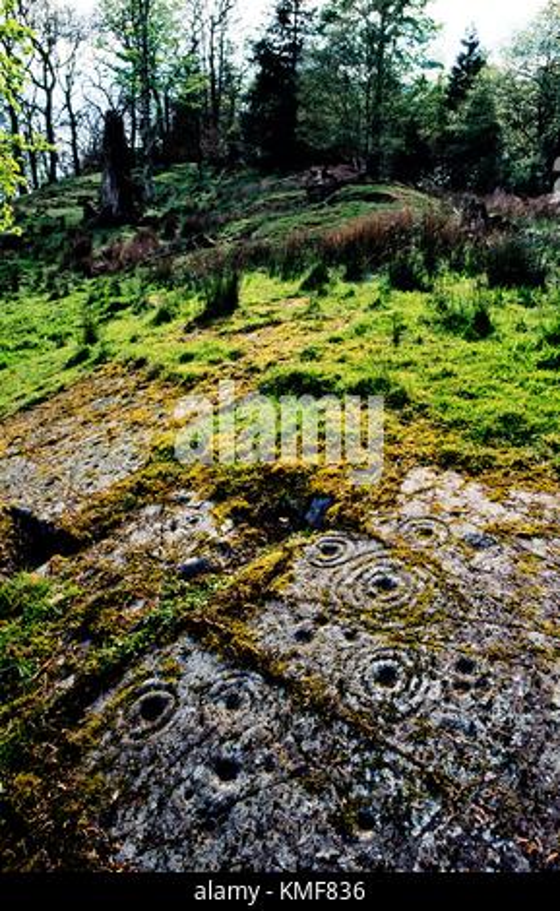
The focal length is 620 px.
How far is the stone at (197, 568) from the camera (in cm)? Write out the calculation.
Endpoints: (177, 573), (210, 561)
True span ≈ 19.3 cm
Span in the image = √((210 - 177)² + (573 - 561)²) = 35 px
Distance = focal length · true span / span in the image = 620 · 19.3 / 35 = 341.9 cm
